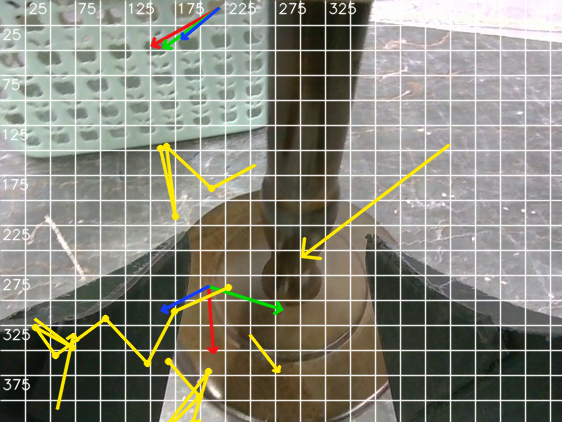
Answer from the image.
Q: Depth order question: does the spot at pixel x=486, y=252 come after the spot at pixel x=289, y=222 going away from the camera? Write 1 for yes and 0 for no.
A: 1
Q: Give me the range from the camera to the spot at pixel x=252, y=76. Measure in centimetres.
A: 28.4 centimetres.
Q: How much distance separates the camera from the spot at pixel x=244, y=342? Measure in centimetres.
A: 20.2 centimetres.
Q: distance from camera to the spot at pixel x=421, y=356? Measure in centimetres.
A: 9.3 centimetres.
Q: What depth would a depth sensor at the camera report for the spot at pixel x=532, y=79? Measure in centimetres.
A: 40.7 centimetres.
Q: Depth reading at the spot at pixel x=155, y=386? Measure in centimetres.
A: 10.9 centimetres.
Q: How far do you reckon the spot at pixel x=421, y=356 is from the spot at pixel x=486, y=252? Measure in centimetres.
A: 20.8 centimetres.
